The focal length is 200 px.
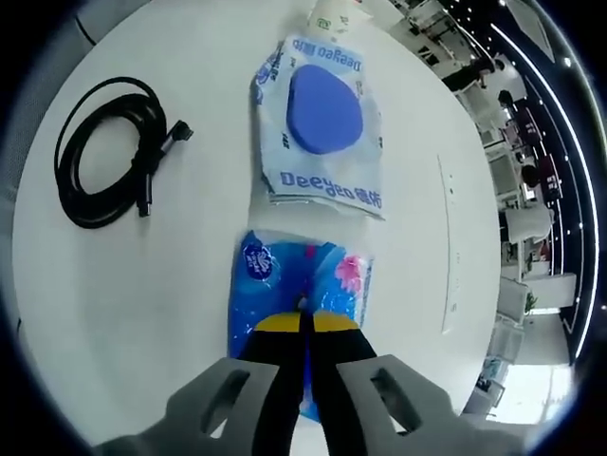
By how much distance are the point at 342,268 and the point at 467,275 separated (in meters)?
0.340

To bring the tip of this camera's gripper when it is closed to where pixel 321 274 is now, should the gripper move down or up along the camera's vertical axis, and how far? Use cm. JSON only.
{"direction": "up", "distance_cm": 2.8}

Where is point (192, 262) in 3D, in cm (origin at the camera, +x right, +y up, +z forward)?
(-7.2, -2.4, 11.1)

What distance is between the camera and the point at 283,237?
14.0 cm

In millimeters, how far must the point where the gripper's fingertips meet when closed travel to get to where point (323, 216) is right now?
69

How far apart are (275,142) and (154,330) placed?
159 mm

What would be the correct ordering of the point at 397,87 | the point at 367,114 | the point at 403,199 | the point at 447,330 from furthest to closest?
the point at 397,87
the point at 447,330
the point at 403,199
the point at 367,114

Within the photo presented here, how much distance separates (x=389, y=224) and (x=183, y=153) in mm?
192

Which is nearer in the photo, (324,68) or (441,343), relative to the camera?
(324,68)

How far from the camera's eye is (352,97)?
6.96 inches

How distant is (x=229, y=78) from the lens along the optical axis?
5.38 inches

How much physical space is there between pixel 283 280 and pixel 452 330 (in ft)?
1.109

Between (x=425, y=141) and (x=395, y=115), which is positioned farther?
(x=425, y=141)

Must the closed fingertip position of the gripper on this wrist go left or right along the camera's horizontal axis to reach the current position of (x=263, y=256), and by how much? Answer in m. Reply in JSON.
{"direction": "left", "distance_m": 0.037}

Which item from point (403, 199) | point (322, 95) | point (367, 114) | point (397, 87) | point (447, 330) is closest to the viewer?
point (322, 95)

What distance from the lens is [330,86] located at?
168mm

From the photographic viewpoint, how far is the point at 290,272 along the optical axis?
11.3 cm

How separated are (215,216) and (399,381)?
13.1cm

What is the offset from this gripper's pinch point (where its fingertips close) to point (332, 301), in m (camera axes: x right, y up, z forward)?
(0.003, 0.013, -0.023)

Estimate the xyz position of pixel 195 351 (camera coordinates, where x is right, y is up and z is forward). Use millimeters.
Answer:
(-75, -86, 100)

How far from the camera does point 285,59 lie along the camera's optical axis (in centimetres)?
15.4

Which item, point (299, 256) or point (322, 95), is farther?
point (322, 95)

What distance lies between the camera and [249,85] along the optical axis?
14.5 cm

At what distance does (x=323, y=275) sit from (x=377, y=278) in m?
0.090

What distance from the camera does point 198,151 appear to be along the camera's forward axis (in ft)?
0.395

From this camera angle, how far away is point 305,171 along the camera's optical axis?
142 millimetres

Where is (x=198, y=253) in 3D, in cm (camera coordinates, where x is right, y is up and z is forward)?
(-6.8, -1.8, 11.3)
